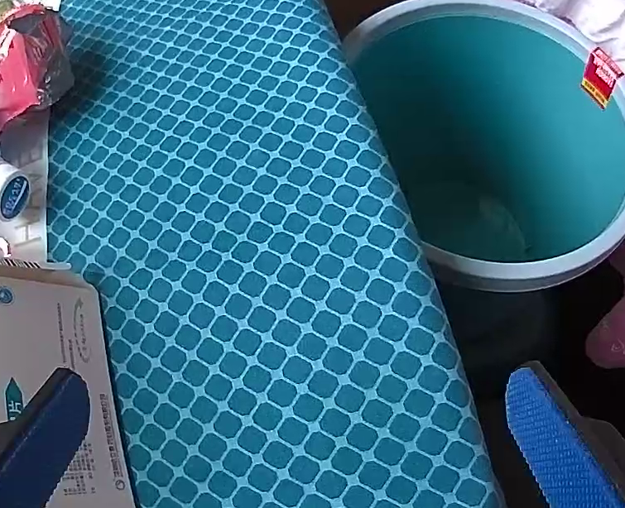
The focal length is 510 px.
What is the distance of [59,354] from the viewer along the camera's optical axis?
7.80 inches

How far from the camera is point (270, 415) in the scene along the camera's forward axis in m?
0.200

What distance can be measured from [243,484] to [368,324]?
8.4cm

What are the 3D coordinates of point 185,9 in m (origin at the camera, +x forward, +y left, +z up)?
(0.308, 0.086, 0.165)

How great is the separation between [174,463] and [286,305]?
8.4 cm

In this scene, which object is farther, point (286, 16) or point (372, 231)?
point (286, 16)

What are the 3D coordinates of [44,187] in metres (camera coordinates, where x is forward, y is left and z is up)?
(0.261, 0.153, 0.037)

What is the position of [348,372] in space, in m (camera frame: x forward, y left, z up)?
(0.203, -0.015, -0.048)

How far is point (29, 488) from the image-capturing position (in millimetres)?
77

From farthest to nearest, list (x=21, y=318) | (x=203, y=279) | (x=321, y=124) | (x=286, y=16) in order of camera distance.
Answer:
(x=286, y=16) → (x=321, y=124) → (x=203, y=279) → (x=21, y=318)

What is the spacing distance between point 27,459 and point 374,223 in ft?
0.579

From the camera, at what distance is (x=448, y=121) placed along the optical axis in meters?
0.456

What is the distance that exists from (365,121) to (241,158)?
66 millimetres

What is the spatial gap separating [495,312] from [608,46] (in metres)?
0.315

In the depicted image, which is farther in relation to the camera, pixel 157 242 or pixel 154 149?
pixel 154 149

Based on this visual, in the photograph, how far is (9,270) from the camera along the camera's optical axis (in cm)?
19.4

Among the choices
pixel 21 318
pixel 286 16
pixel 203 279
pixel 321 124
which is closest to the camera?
pixel 21 318

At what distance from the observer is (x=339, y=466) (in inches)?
7.43

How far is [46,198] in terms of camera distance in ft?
0.842

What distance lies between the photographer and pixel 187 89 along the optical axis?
27.6 cm

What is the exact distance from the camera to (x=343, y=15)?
1.015 metres

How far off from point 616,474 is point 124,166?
0.257 metres

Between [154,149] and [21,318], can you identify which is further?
[154,149]
